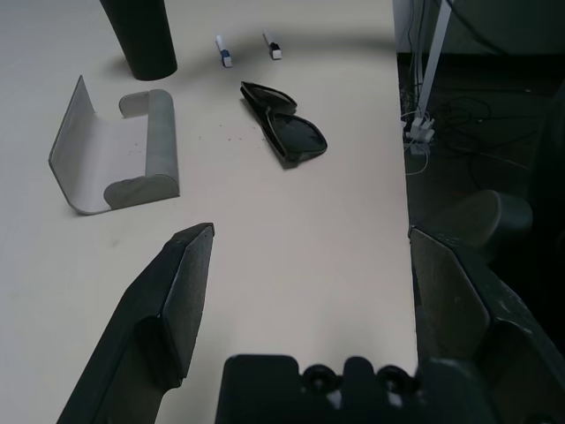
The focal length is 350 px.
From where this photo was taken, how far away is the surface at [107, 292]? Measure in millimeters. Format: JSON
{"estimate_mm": 220}

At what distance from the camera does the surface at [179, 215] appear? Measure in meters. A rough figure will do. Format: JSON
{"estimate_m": 0.27}

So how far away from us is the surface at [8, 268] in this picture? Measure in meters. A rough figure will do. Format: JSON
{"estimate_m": 0.24}

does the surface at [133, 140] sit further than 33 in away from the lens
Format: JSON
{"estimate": false}

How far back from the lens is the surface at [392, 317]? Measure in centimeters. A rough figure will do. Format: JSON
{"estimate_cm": 19}

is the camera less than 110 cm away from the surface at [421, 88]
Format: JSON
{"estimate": false}

